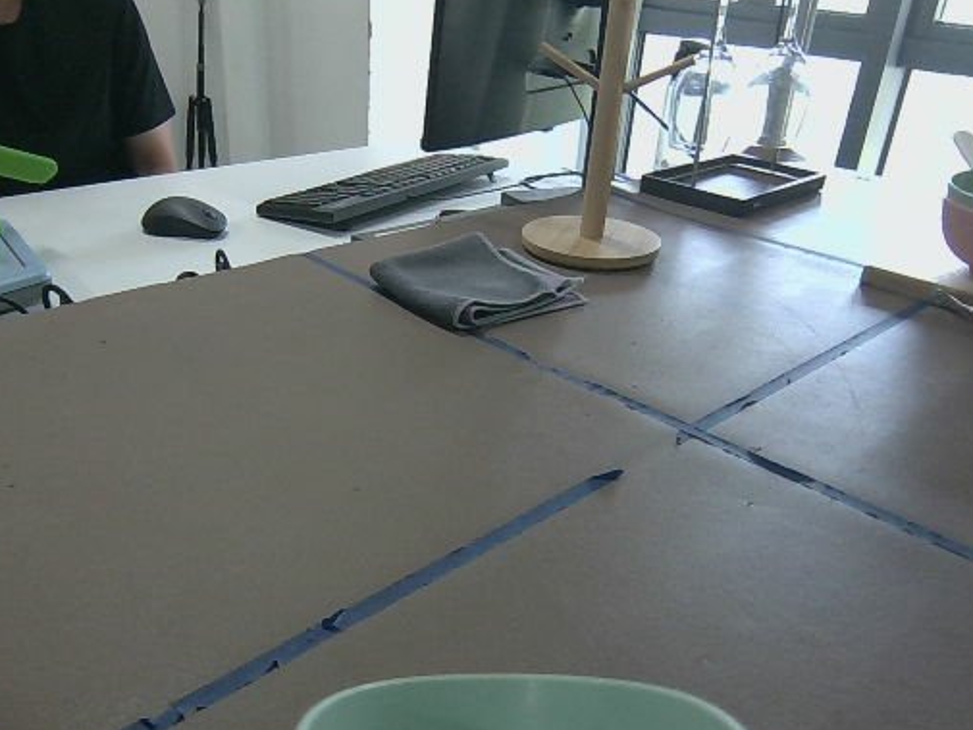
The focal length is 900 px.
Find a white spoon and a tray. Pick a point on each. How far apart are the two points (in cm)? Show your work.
White spoon: at (966, 141), depth: about 79.0 cm
Tray: at (735, 185), depth: about 102.1 cm
Gap across the image: about 13.4 cm
Depth gap = 102.1 - 79.0 = 23.1 cm
Distance = sqrt(gap across the image^2 + depth gap^2) = sqrt(13.4^2 + 23.1^2) = 26.7 cm
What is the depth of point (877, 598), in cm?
40.0
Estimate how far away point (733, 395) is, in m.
0.573
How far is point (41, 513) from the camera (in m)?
0.429
